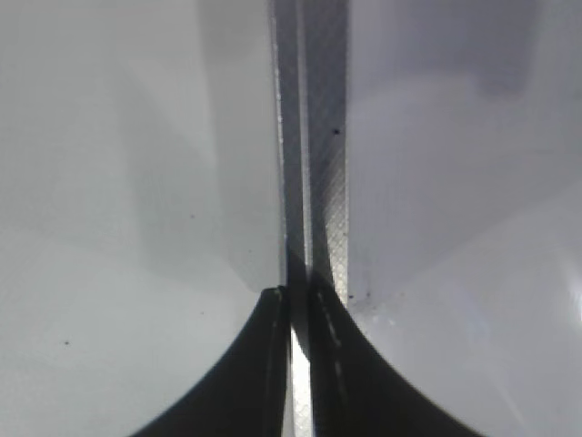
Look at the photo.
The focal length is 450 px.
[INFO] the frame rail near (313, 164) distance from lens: 117 mm
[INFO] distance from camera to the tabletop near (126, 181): 122 mm
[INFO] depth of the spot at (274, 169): 120 mm
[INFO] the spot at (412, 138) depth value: 120 mm
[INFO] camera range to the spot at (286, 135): 116 mm
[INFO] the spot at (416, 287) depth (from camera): 135 mm
